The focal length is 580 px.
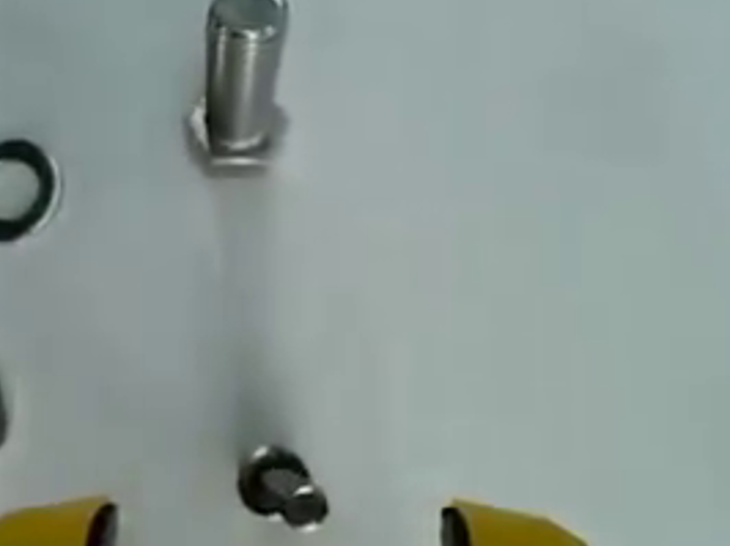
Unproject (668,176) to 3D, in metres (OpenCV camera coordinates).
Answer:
(0.136, -0.040, 0.231)

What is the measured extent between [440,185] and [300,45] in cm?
7.1

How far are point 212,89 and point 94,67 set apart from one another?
0.209 feet

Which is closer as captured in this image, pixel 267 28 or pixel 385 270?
pixel 267 28

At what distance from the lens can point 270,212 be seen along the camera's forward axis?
0.179m

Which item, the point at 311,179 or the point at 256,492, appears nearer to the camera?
the point at 256,492

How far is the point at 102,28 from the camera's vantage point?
0.182 m

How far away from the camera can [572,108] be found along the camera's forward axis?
0.225 m

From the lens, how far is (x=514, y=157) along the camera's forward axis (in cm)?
21.0

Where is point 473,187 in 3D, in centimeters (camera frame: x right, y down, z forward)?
(3.8, -2.9, 20.1)

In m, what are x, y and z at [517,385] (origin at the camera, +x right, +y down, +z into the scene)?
(0.051, 0.037, 0.186)

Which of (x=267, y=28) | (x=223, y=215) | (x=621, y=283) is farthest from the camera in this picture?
(x=621, y=283)

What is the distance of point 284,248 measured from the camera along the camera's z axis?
0.177 metres

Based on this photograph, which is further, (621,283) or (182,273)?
(621,283)

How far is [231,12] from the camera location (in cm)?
12.0

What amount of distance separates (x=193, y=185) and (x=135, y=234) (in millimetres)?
24

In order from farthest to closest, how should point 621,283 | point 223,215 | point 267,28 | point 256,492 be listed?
point 621,283 > point 223,215 > point 256,492 > point 267,28

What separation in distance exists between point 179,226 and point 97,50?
0.075 meters

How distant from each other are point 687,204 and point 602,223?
5.6 cm

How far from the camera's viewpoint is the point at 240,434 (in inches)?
6.28

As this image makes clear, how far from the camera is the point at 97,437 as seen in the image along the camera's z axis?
148mm

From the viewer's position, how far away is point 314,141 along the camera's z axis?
19.0 cm

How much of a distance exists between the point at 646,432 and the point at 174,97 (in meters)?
0.208
